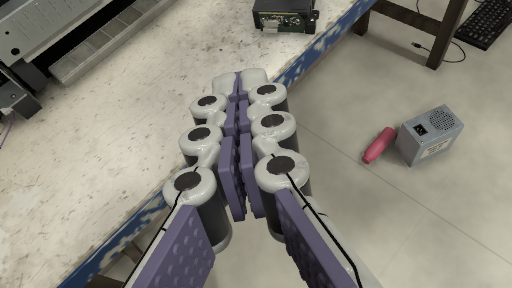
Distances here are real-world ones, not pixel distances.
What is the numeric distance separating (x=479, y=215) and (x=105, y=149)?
1.009 metres

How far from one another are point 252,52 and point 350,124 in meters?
0.864

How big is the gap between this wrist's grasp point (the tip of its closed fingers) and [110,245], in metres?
0.213

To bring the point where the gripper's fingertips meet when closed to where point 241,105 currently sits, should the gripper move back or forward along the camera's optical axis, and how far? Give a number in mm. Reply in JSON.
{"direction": "back", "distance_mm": 21}

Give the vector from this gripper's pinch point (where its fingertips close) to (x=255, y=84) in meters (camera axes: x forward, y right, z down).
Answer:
(-0.009, 0.005, -0.009)

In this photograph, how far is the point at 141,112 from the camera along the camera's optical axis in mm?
354

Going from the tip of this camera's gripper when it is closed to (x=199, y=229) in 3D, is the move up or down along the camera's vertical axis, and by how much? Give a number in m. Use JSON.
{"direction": "down", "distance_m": 0.037}

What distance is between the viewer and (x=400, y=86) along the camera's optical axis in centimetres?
121.4

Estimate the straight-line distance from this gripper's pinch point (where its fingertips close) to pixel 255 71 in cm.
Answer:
1.7

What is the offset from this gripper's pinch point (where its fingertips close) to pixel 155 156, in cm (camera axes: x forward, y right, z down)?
(17.5, -8.9, 2.7)

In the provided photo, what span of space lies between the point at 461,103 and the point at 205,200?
1.270 metres

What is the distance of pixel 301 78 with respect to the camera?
4.231 feet

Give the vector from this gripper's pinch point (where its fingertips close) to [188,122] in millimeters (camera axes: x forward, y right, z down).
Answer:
(189, -61, -6)

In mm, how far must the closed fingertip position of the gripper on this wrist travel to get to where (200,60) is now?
248

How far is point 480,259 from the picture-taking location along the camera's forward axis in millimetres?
904

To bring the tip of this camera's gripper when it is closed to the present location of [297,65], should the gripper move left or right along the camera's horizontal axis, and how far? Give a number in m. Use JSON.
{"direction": "right", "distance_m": 0.049}

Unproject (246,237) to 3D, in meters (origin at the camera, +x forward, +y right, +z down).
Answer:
(1.034, -0.029, 0.281)

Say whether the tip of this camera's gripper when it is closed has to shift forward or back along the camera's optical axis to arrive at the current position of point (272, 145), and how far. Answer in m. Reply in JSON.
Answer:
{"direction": "back", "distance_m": 0.044}

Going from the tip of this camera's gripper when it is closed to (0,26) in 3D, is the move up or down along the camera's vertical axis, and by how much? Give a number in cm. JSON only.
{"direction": "up", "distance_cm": 9.1}

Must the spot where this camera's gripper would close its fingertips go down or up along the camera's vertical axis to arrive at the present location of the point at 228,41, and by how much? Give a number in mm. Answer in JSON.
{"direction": "up", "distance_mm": 100}
